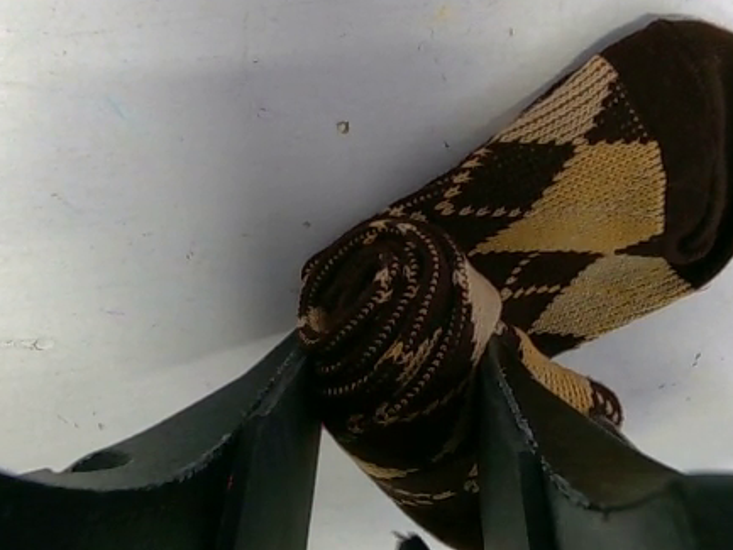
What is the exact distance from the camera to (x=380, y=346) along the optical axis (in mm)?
123

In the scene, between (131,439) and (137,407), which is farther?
(137,407)

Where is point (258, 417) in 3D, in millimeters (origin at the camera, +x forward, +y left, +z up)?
(94, 15, -20)

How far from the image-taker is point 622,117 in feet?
0.449

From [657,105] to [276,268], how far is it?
0.296ft

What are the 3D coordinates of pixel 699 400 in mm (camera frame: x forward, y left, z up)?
(251, -132, -50)

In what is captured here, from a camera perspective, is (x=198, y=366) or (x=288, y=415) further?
(x=198, y=366)

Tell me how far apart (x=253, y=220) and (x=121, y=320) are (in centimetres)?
3.5

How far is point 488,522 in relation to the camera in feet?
0.356

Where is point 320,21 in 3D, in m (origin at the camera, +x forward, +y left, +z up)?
(0.121, 0.008, 0.046)

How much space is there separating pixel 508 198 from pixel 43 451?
11.8 centimetres

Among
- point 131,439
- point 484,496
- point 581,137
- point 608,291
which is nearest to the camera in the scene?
point 131,439

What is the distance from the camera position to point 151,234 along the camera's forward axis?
0.134m

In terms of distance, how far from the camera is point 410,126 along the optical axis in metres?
0.140

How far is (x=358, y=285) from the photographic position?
12.8 centimetres

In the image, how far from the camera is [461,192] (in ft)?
0.466

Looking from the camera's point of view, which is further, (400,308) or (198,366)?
(198,366)

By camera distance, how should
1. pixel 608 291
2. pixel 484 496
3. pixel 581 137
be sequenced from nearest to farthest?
pixel 484 496, pixel 581 137, pixel 608 291

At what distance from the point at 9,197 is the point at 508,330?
0.102 m

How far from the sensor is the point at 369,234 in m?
0.135

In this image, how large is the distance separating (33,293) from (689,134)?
0.460 feet

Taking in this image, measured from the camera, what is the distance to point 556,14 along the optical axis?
0.135 m

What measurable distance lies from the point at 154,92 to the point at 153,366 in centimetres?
6.3
